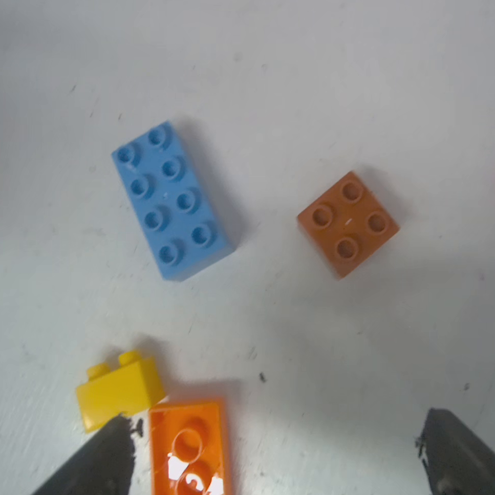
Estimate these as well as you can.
Measuring in pixels up from the bottom edge of the photo, is the brown lego brick located at (x=346, y=222) at a greater height than the yellow brick located at (x=125, y=391)?

yes

If the brown lego brick located at (x=346, y=222) were shoved sideways into the yellow brick located at (x=125, y=391), which side of the brown lego brick located at (x=346, y=222) would take the hit, left or right, as the camera sees it?

left

If this photo were flipped left to right, which half would the yellow brick located at (x=125, y=391) appear in, left or right?

right

If this photo were flipped upside down, would the yellow brick located at (x=125, y=391) appear above the blue brick located at (x=189, y=243)?

yes

If the brown lego brick located at (x=346, y=222) gets towed away from the middle of the image, which side goes first, right or left?

right

